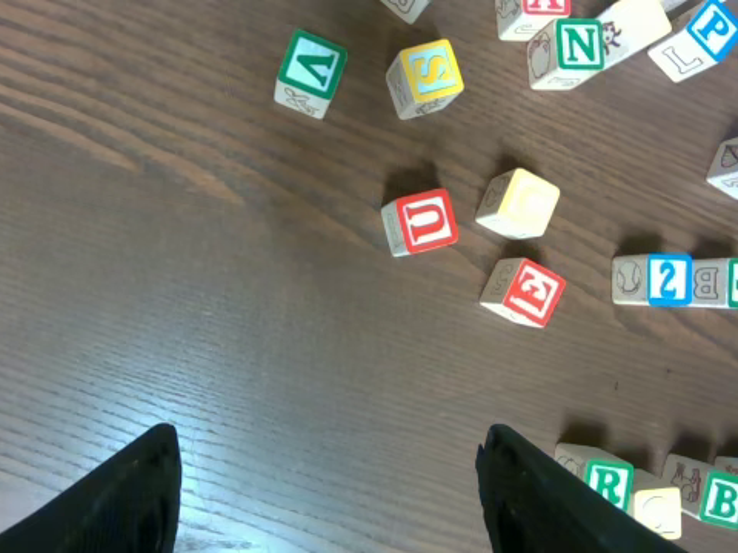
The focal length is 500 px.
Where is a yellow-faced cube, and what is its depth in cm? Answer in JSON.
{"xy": [518, 201], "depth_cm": 27.5}
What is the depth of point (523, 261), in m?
0.275
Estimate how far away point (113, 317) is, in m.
0.272
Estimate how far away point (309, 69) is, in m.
0.259
